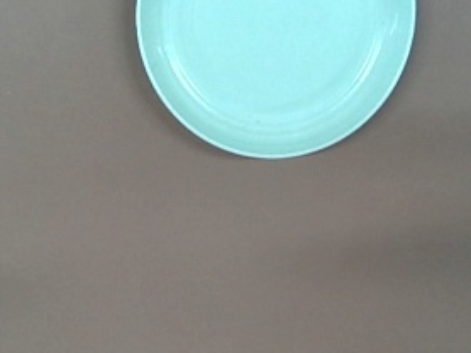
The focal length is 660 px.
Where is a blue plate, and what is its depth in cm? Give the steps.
Location: (275, 17)
Opposite edges: (138, 11), (414, 11)
Span in the image = 414 - 138 = 276 px
True span ~ 19.6 cm
Distance from the camera = focal length * true span / span in the image = 660 * 19.6 / 276 = 46.9 cm
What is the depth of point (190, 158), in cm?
52.5
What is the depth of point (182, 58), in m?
0.49
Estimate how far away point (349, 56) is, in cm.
49.2
